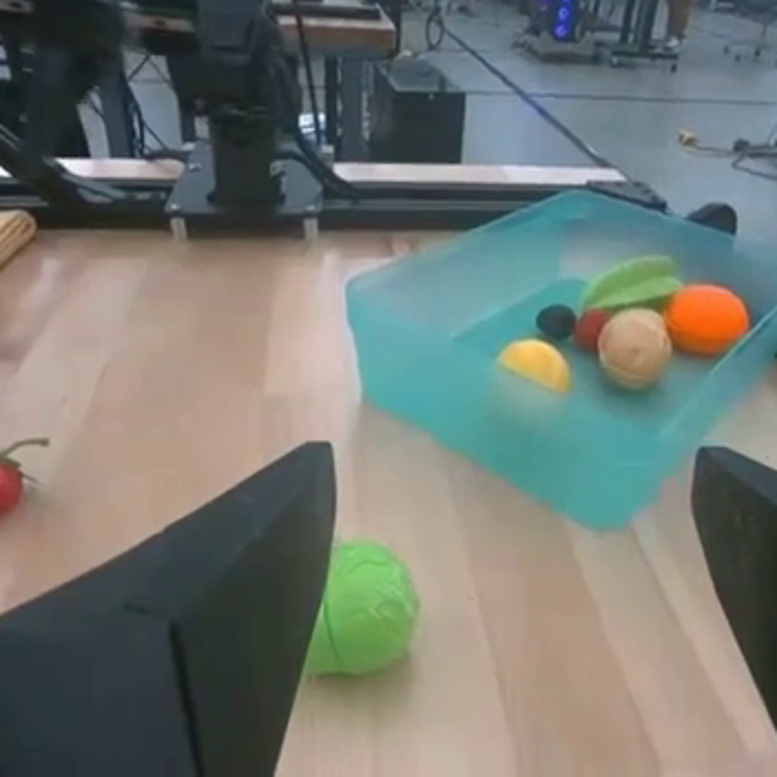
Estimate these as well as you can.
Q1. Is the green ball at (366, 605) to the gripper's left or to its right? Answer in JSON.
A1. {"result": "left"}

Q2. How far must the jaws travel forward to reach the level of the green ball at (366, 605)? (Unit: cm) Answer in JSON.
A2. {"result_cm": 11.3}

